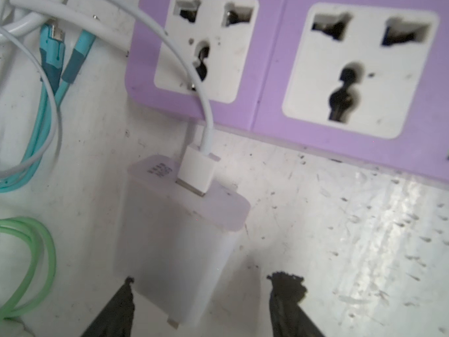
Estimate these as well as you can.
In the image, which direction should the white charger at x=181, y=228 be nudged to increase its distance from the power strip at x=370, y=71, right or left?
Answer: left
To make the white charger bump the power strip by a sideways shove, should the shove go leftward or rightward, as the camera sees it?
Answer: rightward
